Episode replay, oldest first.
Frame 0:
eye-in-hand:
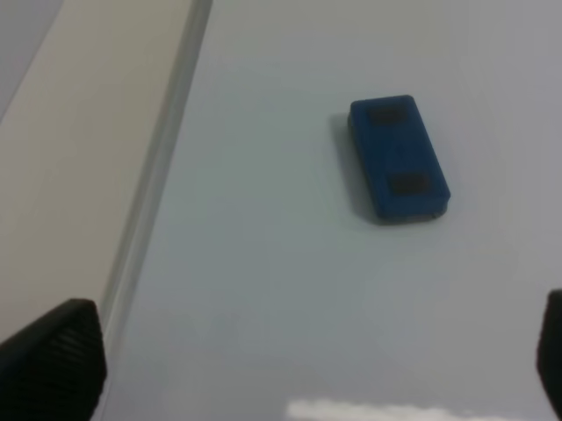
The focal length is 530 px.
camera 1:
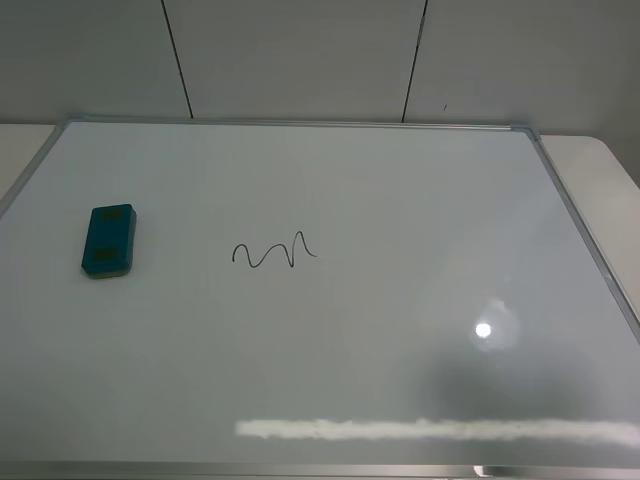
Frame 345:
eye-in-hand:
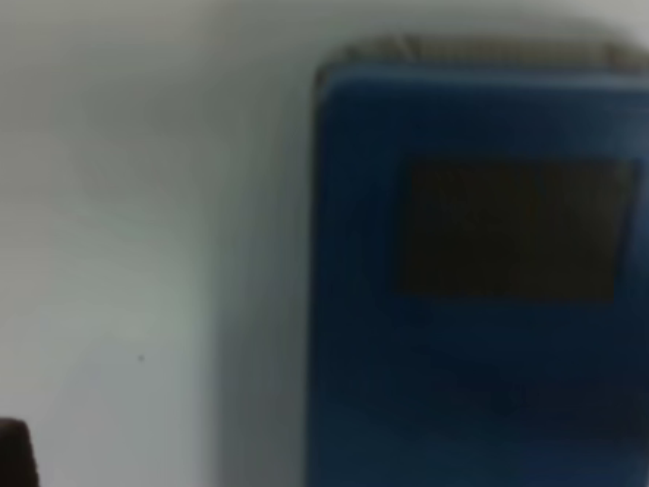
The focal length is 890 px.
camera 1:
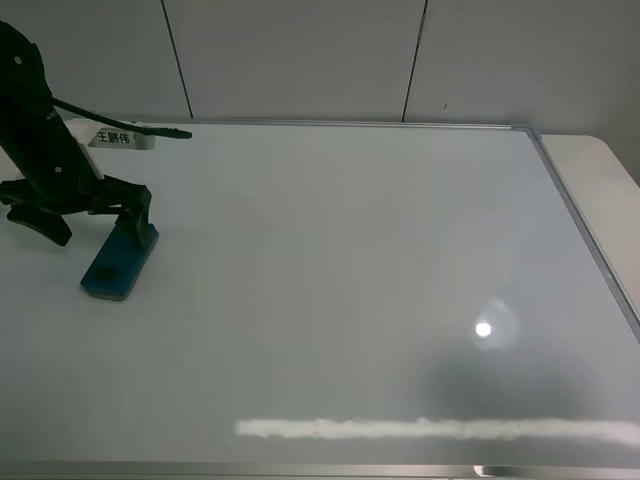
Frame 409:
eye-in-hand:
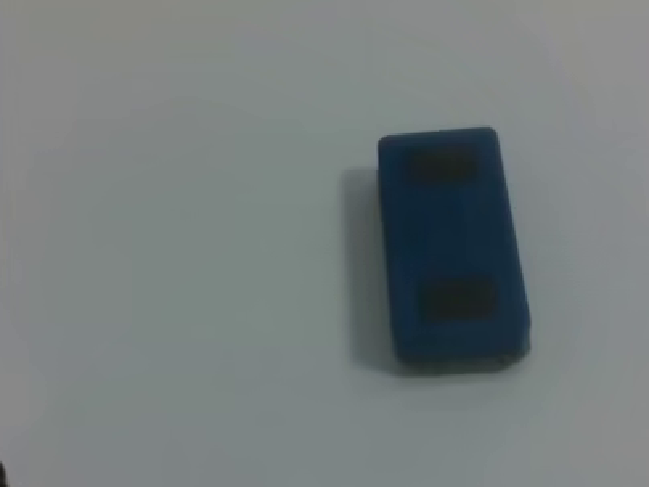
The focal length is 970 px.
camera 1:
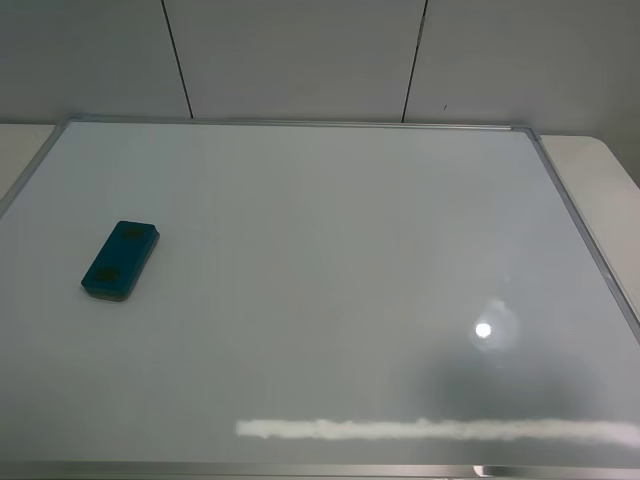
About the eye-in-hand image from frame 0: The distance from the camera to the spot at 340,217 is 43.5 centimetres.
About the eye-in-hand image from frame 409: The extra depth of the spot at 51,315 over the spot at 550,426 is 6.0 centimetres.
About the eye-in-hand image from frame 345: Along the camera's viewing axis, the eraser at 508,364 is 13.3 centimetres out.
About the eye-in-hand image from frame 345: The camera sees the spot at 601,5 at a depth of 13.8 centimetres.
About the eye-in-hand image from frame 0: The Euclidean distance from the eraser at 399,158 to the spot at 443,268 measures 9.3 centimetres.
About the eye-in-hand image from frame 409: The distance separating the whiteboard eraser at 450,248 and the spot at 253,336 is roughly 9.7 centimetres.
